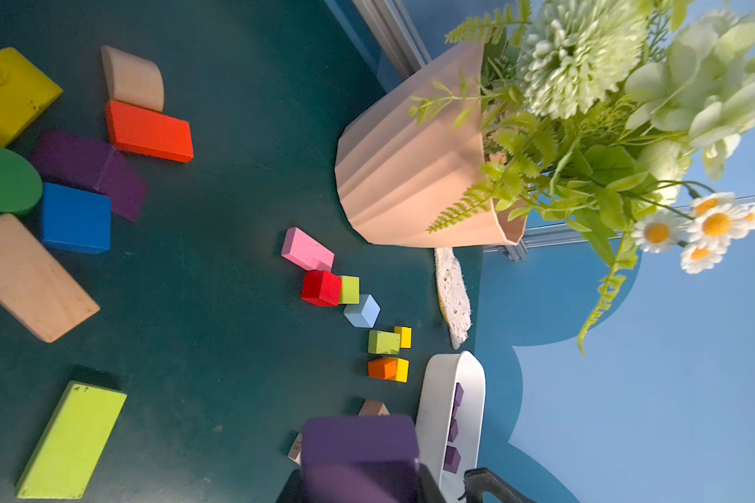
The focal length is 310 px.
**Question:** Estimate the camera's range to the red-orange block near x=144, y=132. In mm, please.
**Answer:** 214

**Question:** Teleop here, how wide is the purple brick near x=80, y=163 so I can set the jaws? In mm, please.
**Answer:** 30

